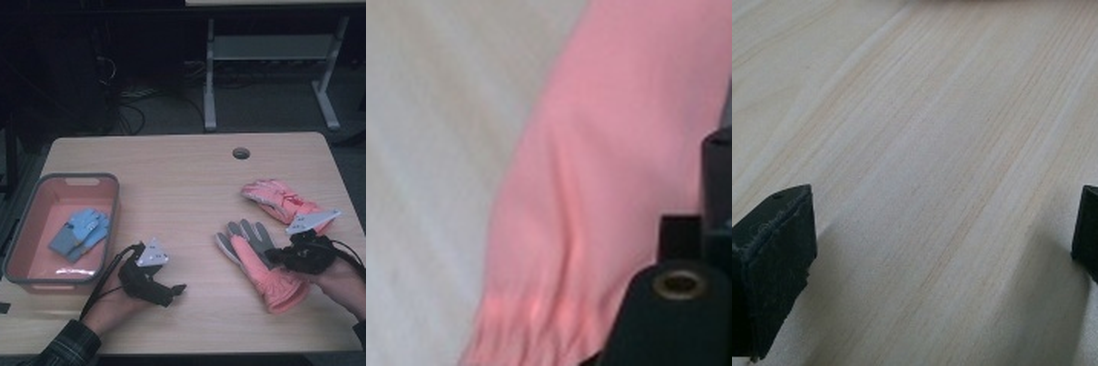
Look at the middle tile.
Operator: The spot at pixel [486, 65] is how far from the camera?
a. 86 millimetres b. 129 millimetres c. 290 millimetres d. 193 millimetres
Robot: d.
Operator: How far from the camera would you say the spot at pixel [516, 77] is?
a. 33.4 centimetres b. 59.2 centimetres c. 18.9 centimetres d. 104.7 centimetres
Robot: c.
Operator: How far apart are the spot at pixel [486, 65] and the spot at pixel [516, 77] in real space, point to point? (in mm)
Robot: 10 millimetres
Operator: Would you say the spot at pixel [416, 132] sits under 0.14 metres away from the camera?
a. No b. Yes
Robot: a.
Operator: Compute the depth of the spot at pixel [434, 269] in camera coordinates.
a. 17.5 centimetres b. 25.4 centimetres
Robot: a.
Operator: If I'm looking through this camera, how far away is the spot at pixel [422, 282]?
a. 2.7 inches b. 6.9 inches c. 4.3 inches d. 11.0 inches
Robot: b.
